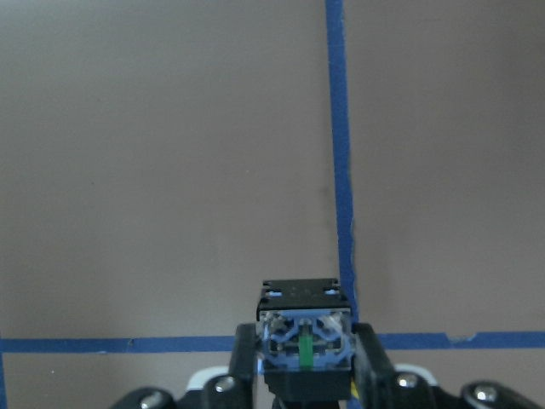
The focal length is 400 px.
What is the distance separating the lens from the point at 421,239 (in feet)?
0.742

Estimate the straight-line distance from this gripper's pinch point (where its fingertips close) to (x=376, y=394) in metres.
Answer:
0.046

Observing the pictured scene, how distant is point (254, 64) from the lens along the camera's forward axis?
0.234 metres

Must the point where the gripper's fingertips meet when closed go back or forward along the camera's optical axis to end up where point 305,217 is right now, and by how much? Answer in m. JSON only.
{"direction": "forward", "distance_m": 0.074}

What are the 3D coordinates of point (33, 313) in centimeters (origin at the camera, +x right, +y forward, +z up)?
(-15.9, 26.1, -7.1)

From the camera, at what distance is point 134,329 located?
9.92 inches

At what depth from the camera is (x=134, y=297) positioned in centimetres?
25.1

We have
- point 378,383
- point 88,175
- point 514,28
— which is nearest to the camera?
point 378,383

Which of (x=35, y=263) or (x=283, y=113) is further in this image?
(x=35, y=263)

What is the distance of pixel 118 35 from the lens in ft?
0.803

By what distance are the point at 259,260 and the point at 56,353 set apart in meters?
0.151

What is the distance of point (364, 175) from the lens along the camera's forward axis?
0.229m

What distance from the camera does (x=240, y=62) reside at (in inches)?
9.26

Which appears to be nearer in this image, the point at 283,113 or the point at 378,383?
the point at 378,383

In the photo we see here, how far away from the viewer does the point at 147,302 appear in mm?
250

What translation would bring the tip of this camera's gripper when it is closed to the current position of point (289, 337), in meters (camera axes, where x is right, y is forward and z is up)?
(-0.006, -0.014, 0.009)

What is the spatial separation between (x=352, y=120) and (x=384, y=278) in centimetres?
9.3

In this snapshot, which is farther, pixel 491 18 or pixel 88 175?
pixel 88 175

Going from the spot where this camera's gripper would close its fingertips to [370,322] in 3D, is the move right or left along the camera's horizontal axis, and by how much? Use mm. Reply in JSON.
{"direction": "right", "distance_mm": 44}

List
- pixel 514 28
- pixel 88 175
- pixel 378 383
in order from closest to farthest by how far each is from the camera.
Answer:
pixel 378 383
pixel 514 28
pixel 88 175

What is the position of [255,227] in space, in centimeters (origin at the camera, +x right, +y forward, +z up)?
(-1.1, 23.8, -1.3)

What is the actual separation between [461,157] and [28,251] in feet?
0.904

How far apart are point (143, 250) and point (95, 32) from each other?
13.9 centimetres

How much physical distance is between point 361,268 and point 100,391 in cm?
18.7

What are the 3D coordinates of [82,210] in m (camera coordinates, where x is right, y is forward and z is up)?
(-0.123, 0.253, -0.003)

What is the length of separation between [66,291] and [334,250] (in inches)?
6.88

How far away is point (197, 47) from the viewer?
9.38 inches
